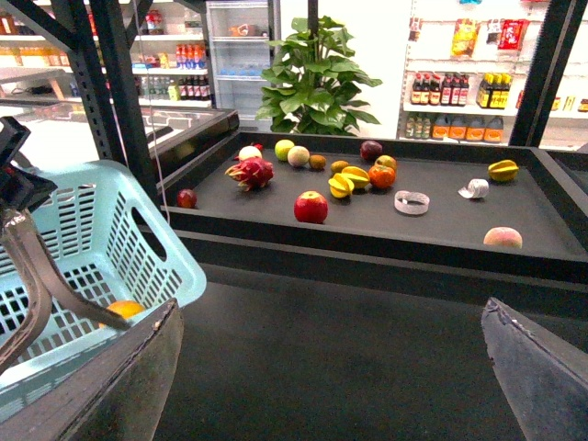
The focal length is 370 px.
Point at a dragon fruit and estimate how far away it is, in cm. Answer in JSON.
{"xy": [254, 172], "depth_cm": 115.5}
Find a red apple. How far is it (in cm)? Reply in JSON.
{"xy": [310, 207], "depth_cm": 97.4}
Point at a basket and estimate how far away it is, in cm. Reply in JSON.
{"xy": [86, 224], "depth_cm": 58.3}
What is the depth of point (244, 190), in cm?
117.6
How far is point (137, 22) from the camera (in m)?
0.744
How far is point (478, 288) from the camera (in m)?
0.698
